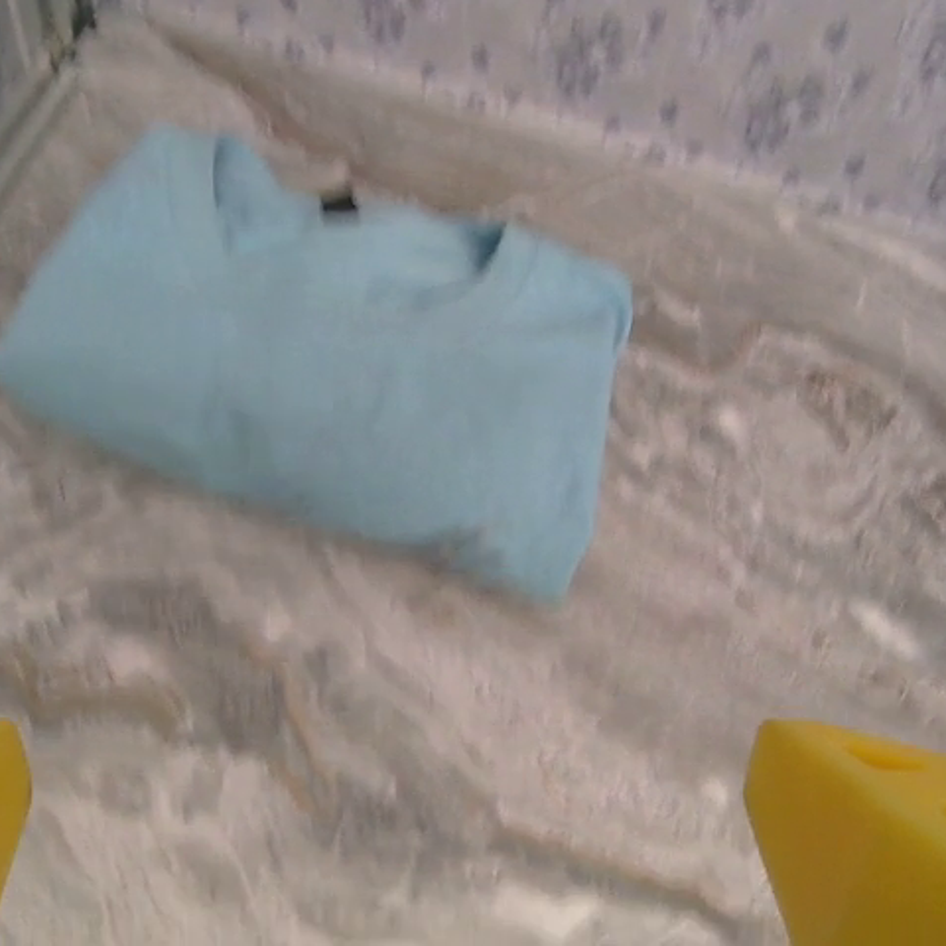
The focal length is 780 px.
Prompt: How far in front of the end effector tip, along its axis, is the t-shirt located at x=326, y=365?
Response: 0.217 m.

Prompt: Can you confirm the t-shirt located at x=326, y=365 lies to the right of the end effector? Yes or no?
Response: No.

